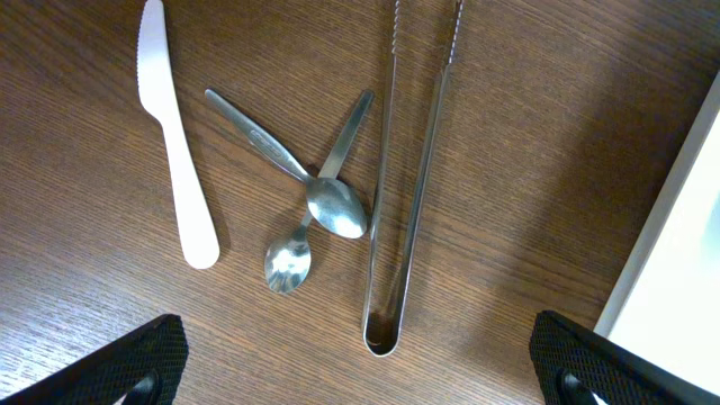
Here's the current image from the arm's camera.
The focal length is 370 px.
Would an arrow drawn from the gripper pointing toward the long metal handle at (271,147) aim to the left or right?
Answer: left
To find the long metal handle at (271,147) in the image after spotting the slim metal utensil handle at (380,348), should I look left or right?
Answer: left
